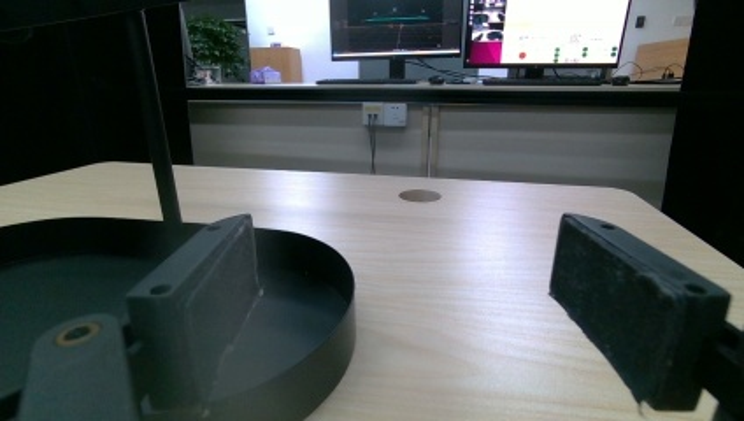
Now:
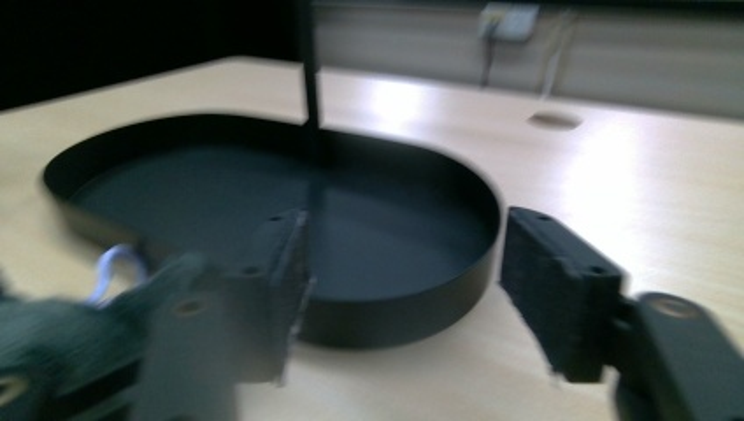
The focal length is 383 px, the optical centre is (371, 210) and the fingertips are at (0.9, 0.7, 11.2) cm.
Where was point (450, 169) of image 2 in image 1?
[308, 248]
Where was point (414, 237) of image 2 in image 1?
[277, 322]
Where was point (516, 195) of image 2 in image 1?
[385, 267]
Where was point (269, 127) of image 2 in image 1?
[132, 226]
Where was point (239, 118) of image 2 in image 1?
[98, 219]
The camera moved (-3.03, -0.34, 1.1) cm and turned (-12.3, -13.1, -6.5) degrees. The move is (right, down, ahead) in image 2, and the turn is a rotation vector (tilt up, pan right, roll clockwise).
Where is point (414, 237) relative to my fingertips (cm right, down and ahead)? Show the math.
Match in image 1: (277, 322)
Lens distortion: small
With the camera's turn undone = (277, 322) rotated by (12.3, 13.1, 6.5) degrees = (362, 229)
Disparity in x = 362 - 414 = -52 px
Pixels from centre = 362 - 371 = -9 px
Depth = (focal length * move right - pixels from centre * move ahead) / disparity = (383 * (-3.03) - (-9) * 1.1) / (-52) = (-1160.49 - (-9.9)) / (-52) = -1150.59 / (-52) = 22.1 cm
Right of the camera = (x - centre x) * depth / focal length = (414 - 371) * 22.1 / 383 = 2.5 cm
Down from the camera = (y - centre y) * depth / focal length = (237 - 210) * 22.1 / 383 = 1.6 cm
From the fingertips = (right, down, depth) - fingertips = (2.5, 1.6, 22.1) - (0.9, 0.7, 11.2) = (1.6, 0.9, 10.9) cm
If I closed now, would that point be between the fingertips? no
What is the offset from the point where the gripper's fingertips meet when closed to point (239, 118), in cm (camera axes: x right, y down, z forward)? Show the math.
Match in image 1: (98, 219)
Lens distortion: small, but the point shifts too little to triangulate reliably
Depth: about 31.1 cm
Right of the camera = (x - centre x) * depth / focal length = (239 - 371) * 31.1 / 383 = -10.7 cm
Down from the camera = (y - centre y) * depth / focal length = (118 - 210) * 31.1 / 383 = -7.5 cm
From the fingertips = (right, down, depth) - fingertips = (-10.7, -7.5, 31.1) - (0.9, 0.7, 11.2) = (-11.6, -8.2, 19.9) cm
If I closed now, would that point be between the fingertips? no
